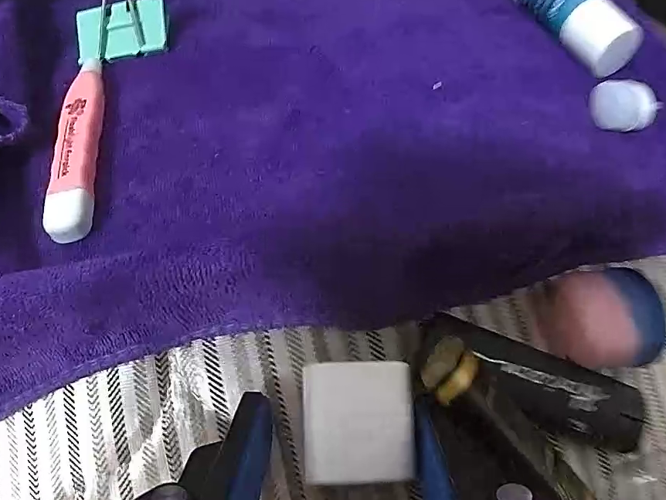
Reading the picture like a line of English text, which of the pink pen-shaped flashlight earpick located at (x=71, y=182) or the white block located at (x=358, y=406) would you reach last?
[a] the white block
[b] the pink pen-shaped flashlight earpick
a
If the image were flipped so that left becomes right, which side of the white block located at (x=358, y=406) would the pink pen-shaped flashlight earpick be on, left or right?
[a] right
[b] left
a
